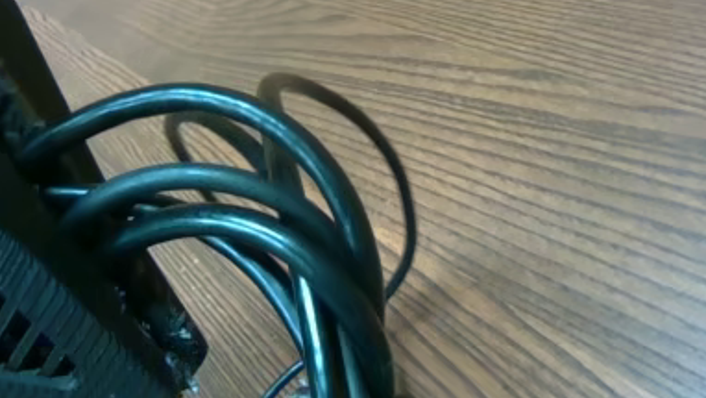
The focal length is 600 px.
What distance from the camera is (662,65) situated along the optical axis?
11.34 inches

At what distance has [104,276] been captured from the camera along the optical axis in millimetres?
95

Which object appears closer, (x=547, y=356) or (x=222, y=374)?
(x=547, y=356)

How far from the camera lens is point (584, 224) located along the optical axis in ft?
0.873

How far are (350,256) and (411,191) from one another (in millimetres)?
235

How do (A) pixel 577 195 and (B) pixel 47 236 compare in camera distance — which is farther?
(A) pixel 577 195

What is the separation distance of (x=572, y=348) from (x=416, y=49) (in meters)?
0.222

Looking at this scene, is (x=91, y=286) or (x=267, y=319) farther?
(x=267, y=319)

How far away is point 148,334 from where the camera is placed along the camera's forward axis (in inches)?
4.03

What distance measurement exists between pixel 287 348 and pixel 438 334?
0.279 ft

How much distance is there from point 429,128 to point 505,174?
0.062 metres

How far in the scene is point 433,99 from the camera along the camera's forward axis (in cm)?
35.6

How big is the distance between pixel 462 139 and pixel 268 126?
245 mm

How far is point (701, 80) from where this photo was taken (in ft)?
0.897

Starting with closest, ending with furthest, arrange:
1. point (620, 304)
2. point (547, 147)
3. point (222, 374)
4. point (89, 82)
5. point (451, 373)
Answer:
point (620, 304) → point (451, 373) → point (547, 147) → point (222, 374) → point (89, 82)

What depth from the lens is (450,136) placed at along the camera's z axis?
33.4 centimetres

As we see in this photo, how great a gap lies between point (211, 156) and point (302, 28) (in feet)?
0.406

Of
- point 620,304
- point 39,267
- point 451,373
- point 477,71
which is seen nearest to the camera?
point 39,267

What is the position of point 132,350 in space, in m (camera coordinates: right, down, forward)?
(-0.034, 0.023, 0.093)

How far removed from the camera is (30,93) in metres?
0.101

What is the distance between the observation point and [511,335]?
0.843 ft

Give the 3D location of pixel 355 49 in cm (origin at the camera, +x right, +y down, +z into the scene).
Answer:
(0.3, -10.5, 42.2)

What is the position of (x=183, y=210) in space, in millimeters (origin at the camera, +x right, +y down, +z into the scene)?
(-26, 2, 93)
